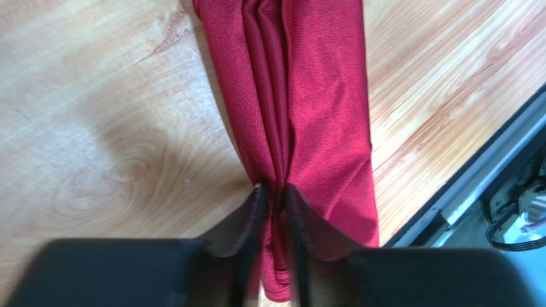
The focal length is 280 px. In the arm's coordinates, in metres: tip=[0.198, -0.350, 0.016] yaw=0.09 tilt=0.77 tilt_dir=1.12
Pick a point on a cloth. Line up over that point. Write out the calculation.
Cloth: at (287, 43)
Where the gripper would land: (268, 186)
Offset right in the picture ≈ 0.007 m
Offset up in the picture ≈ 0.077 m
Picture right, in the arm's axes = (cos(yaw), sin(yaw)) = (cos(0.09), sin(0.09)) = (0.996, 0.090)
Picture up, in the arm's axes = (-sin(yaw), cos(yaw)) = (-0.090, 0.996)
Move = offset right × picture right + offset up × picture up = 0.007 × (0.996, 0.090) + 0.077 × (-0.090, 0.996) = (0.000, 0.077) m
Target = tip + move = (0.198, -0.350) + (0.000, 0.077) = (0.198, -0.273) m
Distance to move = √(0.000² + 0.077²) = 0.077 m
Already lined up (within 0.02 m)? 0.077 ≥ 0.02, so no
